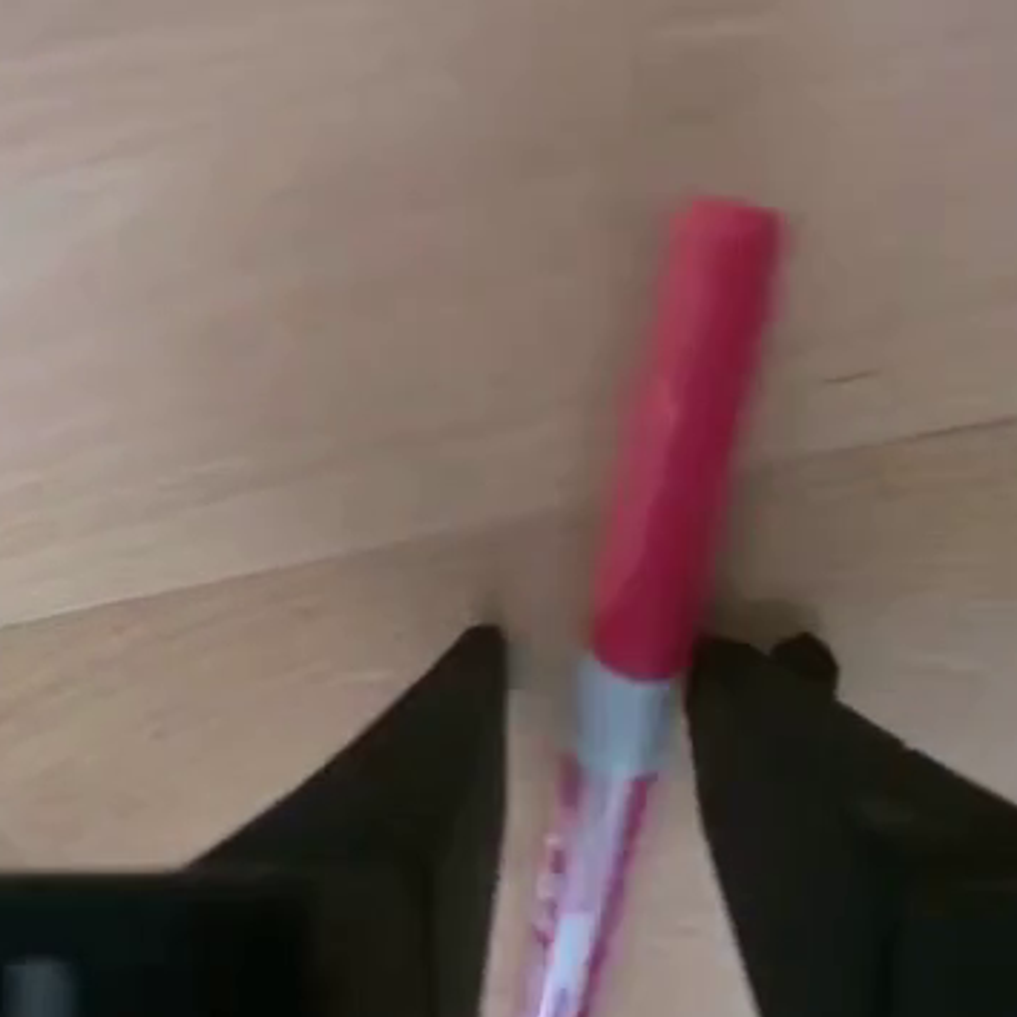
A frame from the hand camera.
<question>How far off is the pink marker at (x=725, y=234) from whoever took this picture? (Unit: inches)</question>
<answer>It's roughly 3.0 inches from the lens.</answer>
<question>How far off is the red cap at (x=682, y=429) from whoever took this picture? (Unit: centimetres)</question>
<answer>Close to 8.1 centimetres.</answer>
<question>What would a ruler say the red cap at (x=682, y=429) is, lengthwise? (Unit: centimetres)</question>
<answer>4.3 centimetres end to end.</answer>
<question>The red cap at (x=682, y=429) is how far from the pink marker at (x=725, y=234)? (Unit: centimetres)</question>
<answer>Approximately 1.7 centimetres.</answer>
